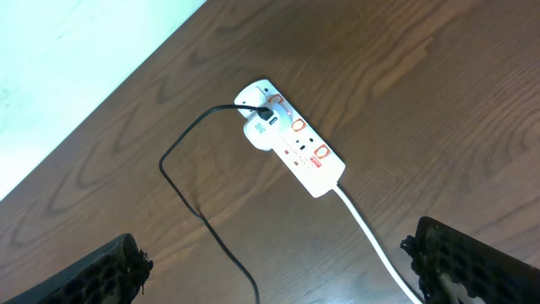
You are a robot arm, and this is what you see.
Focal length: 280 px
estimated depth of the narrow white power strip at x=278, y=131	39.3 cm
left/right shift for the narrow white power strip at x=278, y=131	1.4 cm right
